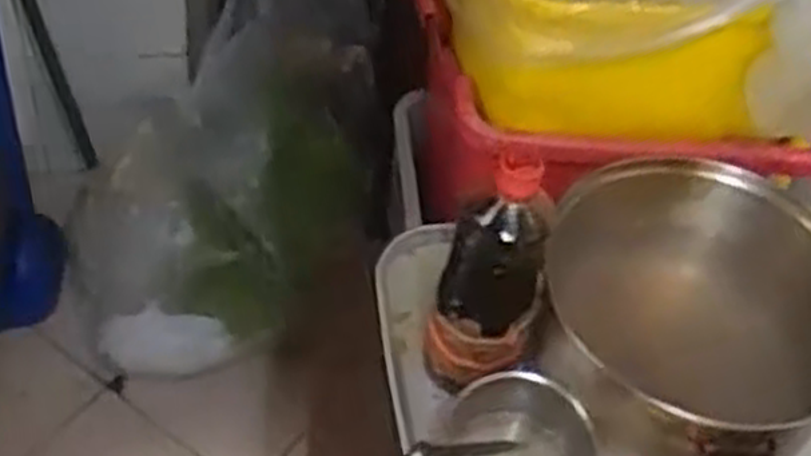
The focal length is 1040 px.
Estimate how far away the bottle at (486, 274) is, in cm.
85.9
